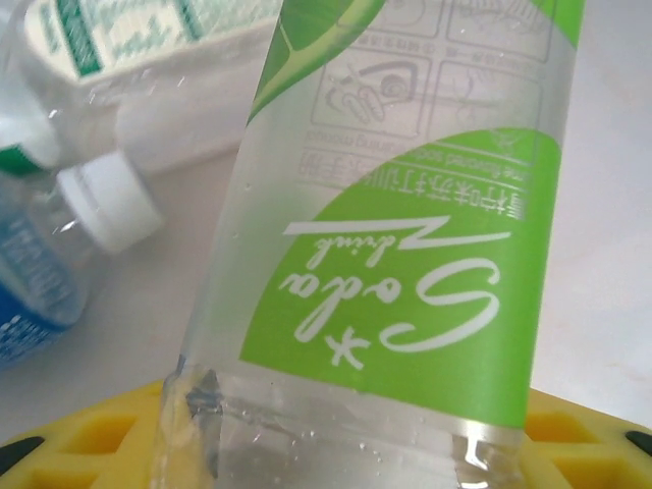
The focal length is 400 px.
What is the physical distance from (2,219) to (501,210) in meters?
0.126

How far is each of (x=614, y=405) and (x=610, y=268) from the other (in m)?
0.058

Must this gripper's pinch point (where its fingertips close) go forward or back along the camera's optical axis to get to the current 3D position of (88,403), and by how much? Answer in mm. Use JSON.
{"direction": "forward", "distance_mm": 47}

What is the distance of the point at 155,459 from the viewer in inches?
2.30

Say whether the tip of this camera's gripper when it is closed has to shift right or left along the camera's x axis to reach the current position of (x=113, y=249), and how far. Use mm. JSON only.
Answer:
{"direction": "left", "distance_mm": 69}

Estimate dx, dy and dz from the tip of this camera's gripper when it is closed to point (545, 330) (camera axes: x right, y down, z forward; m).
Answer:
(0.088, 0.001, 0.069)

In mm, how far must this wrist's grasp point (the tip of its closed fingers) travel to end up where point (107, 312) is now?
104

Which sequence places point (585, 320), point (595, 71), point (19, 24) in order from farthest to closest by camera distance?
point (595, 71) > point (585, 320) > point (19, 24)

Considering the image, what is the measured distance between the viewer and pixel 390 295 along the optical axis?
60mm

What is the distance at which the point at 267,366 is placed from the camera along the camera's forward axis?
6.1 cm

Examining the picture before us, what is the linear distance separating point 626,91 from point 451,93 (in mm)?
215

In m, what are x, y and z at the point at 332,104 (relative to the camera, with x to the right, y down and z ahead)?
(0.001, -0.024, 0.069)

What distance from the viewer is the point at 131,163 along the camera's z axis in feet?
0.425

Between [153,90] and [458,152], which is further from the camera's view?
[153,90]

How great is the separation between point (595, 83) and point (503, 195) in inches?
8.30

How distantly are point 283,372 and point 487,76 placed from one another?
5.8cm

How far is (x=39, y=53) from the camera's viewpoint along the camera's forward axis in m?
0.119

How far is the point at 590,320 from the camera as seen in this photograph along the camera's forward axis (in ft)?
0.543

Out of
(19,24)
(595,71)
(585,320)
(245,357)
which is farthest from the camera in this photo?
(595,71)

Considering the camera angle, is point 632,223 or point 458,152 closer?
point 458,152

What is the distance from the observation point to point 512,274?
61 millimetres

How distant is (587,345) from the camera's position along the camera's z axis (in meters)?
0.161

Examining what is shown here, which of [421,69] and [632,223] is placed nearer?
[421,69]

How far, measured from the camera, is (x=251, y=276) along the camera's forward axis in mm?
65

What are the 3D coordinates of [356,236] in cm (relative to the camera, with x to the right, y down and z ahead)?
(0.5, -0.1, 6.3)

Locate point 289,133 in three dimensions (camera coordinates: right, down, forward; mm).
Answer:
(-6, -19, 69)

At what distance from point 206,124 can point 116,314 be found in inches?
3.14
